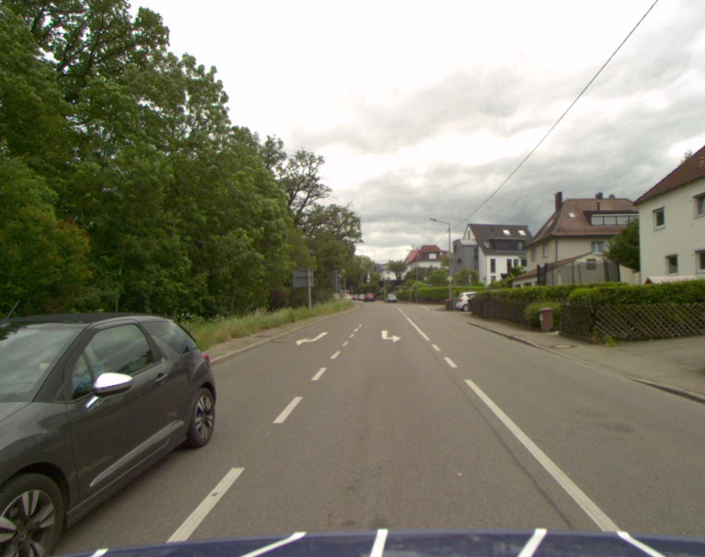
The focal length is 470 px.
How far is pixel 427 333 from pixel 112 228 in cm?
1379

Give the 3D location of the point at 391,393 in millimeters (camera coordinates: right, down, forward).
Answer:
(687, 1946, 7792)

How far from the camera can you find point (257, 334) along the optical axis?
19.9 meters

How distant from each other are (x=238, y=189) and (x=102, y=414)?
929 inches

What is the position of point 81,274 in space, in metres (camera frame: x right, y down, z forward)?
(-8.03, -0.10, 14.61)

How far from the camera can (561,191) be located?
46.8 m

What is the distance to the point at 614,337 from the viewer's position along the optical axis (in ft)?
41.6

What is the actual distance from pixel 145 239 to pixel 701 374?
21.4m

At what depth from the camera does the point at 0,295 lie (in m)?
13.5

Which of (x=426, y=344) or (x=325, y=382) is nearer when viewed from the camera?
(x=325, y=382)

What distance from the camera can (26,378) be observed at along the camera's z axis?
452 cm

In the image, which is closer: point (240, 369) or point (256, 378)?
point (256, 378)

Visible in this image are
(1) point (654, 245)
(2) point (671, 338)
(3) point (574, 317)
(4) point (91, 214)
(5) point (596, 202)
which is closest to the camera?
(2) point (671, 338)

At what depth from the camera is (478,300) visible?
2953 cm

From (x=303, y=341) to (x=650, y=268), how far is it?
2233 cm

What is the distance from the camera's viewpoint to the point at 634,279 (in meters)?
31.1

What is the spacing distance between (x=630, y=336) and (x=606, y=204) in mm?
38915

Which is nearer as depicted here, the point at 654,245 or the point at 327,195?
the point at 654,245

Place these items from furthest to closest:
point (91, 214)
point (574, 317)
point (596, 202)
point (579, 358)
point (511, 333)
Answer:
point (596, 202) → point (91, 214) → point (511, 333) → point (574, 317) → point (579, 358)

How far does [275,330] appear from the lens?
885 inches

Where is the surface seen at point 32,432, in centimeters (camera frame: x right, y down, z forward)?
(-187, 91, 286)

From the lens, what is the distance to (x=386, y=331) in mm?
20627

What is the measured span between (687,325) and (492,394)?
8.82m
